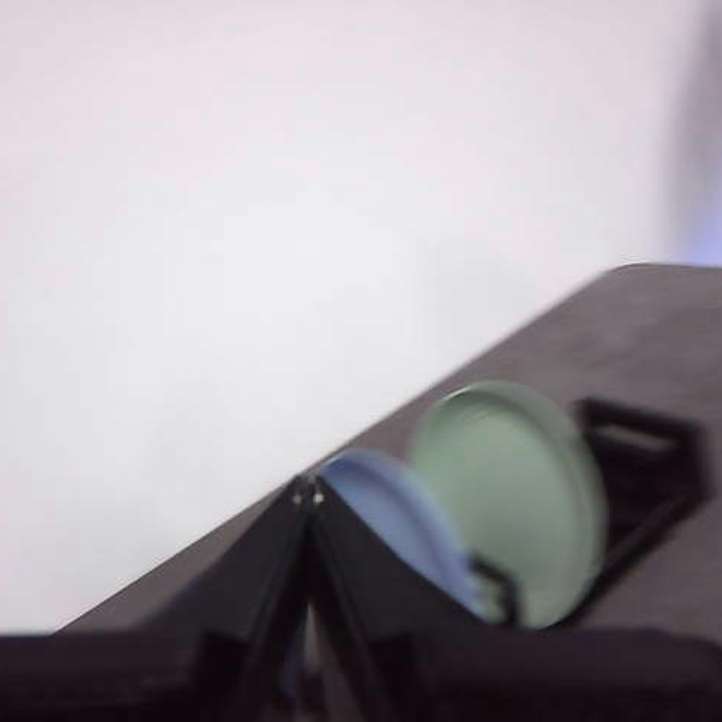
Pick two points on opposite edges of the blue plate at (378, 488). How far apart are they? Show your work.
Real span ≈ 13.2 cm
Opposite edges: (344, 451), (476, 587)
Span in pixels = √((476 − 344)² + (587 − 451)²) = 190 px
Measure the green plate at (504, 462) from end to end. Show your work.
Real span ≈ 18.2 cm
Opposite edges: (456, 393), (590, 584)
Span in pixels = √((590 − 456)² + (584 − 393)²) = 233 px
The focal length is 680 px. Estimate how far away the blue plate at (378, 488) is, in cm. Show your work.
Depth = focal length × real span ÷ span in pixels = 680 × 13.2 ÷ 190 = 47.2 cm
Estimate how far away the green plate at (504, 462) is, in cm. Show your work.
Depth = focal length × real span ÷ span in pixels = 680 × 18.2 ÷ 233 = 53.1 cm
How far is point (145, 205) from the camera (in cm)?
73.6
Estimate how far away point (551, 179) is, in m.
1.065
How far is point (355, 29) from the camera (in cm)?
84.2
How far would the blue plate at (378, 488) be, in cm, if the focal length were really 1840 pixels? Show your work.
Depth = focal length × real span ÷ span in pixels = 1840 × 13.2 ÷ 190 = 127.8 cm
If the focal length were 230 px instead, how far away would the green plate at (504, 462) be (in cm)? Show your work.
Depth = focal length × real span ÷ span in pixels = 230 × 18.2 ÷ 233 = 18.0 cm
